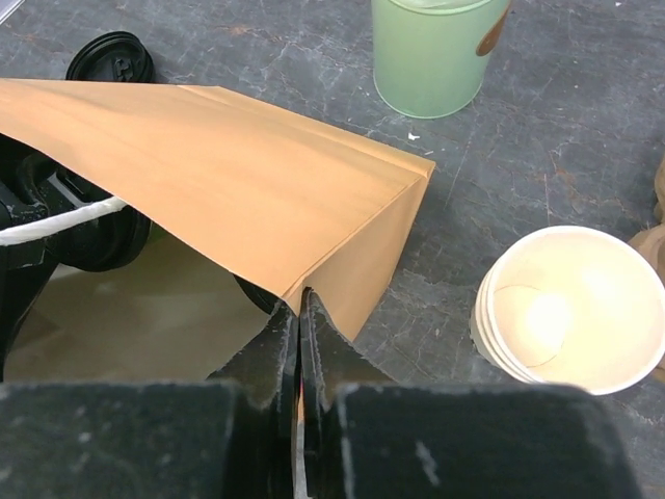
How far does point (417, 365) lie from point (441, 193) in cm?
15.5

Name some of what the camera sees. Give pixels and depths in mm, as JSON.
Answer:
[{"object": "loose lid", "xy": [111, 57], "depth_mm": 473}, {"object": "bag", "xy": [210, 178], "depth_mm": 174}]

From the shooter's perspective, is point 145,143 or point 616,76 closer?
point 145,143

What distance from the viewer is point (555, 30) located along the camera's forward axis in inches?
17.55

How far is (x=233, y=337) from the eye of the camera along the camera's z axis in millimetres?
310

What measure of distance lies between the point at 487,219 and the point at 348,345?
340 mm

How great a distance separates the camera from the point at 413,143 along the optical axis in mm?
433

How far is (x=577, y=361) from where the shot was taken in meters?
0.297

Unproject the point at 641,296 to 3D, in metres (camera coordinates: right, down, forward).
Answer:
(0.166, 0.025, 0.250)

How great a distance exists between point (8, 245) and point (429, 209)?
344 mm

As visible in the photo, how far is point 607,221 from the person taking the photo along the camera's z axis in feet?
1.295

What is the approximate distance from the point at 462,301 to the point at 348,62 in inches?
10.45

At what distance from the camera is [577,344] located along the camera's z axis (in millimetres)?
313

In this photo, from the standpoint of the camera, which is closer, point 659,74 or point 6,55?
point 659,74

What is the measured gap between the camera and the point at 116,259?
25.4 cm

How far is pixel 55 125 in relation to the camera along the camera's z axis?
6.83 inches

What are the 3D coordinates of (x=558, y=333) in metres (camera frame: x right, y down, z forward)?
(0.165, 0.061, 0.337)

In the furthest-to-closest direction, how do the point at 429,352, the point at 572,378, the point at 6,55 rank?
the point at 6,55 > the point at 429,352 > the point at 572,378
